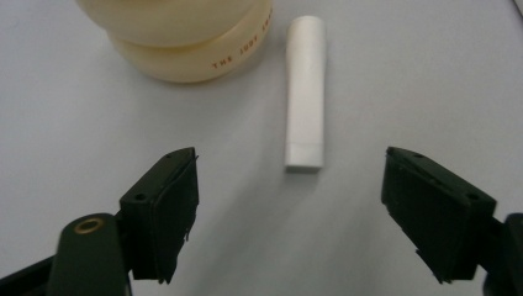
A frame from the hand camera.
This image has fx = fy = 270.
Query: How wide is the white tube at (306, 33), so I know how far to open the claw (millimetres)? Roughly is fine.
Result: 19 millimeters
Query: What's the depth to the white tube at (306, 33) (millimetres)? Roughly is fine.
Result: About 150 millimeters.
